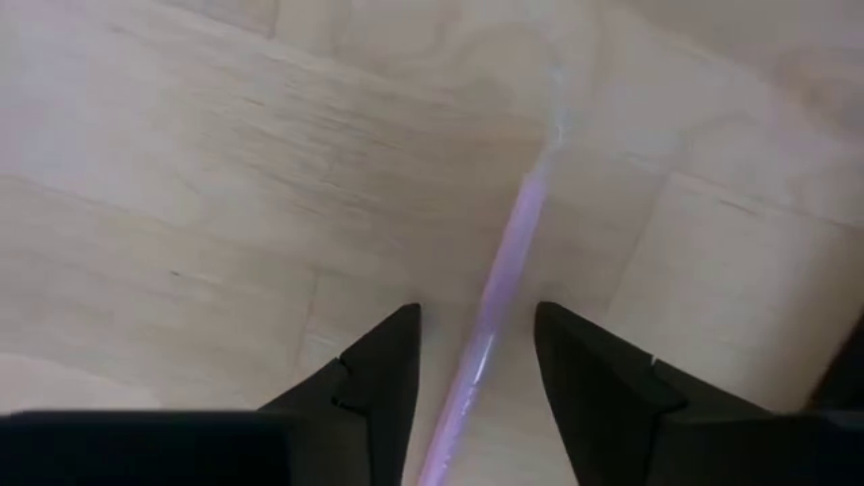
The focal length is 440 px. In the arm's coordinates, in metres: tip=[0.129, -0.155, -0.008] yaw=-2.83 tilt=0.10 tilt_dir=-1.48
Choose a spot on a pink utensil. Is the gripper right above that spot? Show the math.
Pink utensil: pixel (508, 277)
Where the gripper would land: (475, 317)
Offset right in the image ≈ 0.008 m
Offset up in the image ≈ 0.011 m
Image right, in the arm's axes = (cos(yaw), sin(yaw)) = (cos(-2.83), sin(-2.83)) = (-0.952, -0.307)
Image up, in the arm's axes = (-sin(yaw), cos(yaw)) = (0.307, -0.952)
Move = offset right × image right + offset up × image up = 0.008 × (-0.952, -0.307) + 0.011 × (0.307, -0.952) = (-0.004, -0.013) m
Goal = tip + move = (0.129, -0.155) + (-0.004, -0.013) = (0.125, -0.168) m
Length of the move = √((-0.004)² + (-0.013)²) = 0.014 m
Lined up (within 0.02 m)? 0.014 < 0.02, so yes
